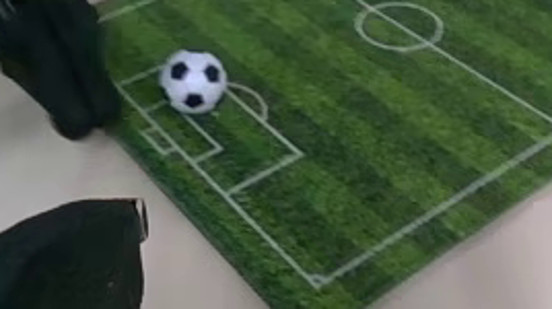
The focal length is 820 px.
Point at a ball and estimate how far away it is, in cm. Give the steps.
Pixel: (192, 77)
Endpoints: (180, 52), (209, 111)
Size in the image = sqrt((209 - 180)^2 + (111 - 52)^2) = 66 px
Physical size: about 2.3 cm
Depth = focal length * physical size / size in the image = 820 * 2.3 / 66 = 28.6 cm
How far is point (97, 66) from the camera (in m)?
0.273
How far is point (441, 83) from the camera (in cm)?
29.4
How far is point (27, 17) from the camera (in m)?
0.269
